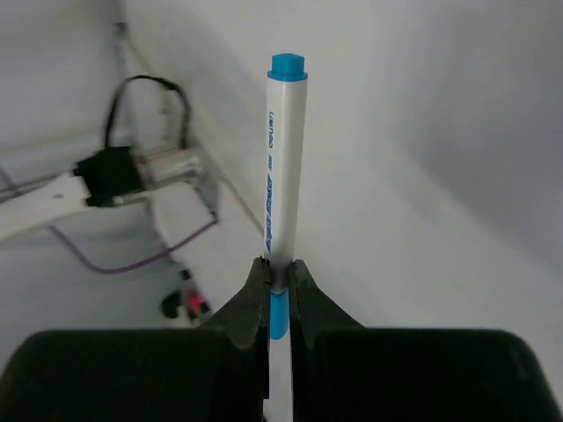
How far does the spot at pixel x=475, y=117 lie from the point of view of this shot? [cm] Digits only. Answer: 19
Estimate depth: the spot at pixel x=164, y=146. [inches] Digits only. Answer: 22
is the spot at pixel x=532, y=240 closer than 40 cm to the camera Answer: Yes
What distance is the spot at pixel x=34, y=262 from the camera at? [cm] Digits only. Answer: 106
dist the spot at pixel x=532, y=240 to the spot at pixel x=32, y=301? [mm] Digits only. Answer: 1440
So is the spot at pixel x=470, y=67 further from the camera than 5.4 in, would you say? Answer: Yes
